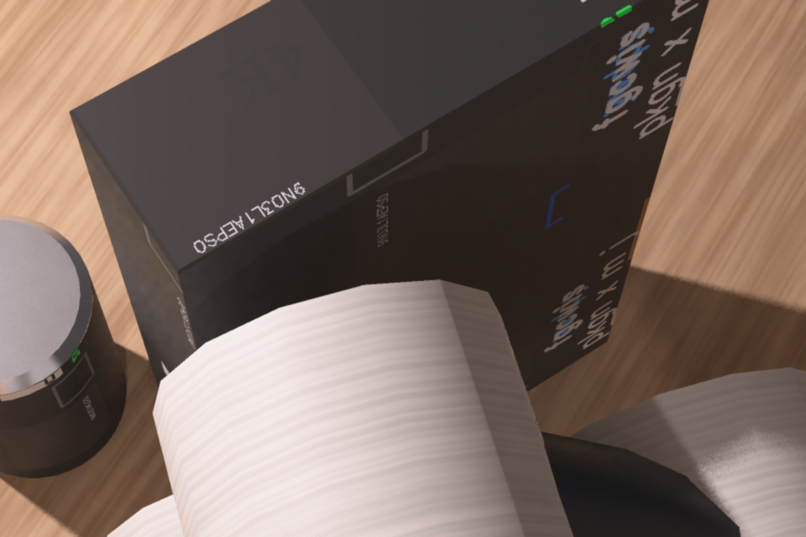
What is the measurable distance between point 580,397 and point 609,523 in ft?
0.927

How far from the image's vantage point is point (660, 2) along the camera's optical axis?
21.02 inches

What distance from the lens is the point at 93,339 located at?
2.325 feet

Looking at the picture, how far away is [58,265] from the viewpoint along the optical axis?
2.298ft

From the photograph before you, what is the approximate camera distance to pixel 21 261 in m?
0.701

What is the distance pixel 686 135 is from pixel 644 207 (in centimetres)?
17.7

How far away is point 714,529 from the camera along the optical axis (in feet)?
1.769

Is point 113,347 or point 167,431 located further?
point 113,347

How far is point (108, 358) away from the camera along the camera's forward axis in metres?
0.741

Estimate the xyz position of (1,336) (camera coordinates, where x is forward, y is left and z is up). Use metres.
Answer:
(0.689, 0.149, -0.025)

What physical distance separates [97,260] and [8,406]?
13.8 centimetres

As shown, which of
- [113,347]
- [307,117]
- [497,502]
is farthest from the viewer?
[113,347]

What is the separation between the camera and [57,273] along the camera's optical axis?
27.52 inches

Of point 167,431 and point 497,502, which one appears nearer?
point 497,502

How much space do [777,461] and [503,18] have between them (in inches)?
6.18

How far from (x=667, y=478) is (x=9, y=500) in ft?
1.106

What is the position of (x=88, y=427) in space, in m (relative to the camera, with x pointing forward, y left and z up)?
(0.752, 0.128, -0.065)

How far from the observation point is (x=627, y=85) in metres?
0.572

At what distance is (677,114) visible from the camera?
85.4cm

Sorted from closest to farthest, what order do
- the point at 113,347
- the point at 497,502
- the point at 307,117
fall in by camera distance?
the point at 497,502
the point at 307,117
the point at 113,347

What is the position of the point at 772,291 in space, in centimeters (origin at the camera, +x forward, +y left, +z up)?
(81.9, -16.3, -1.0)

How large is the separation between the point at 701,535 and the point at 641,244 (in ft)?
1.003
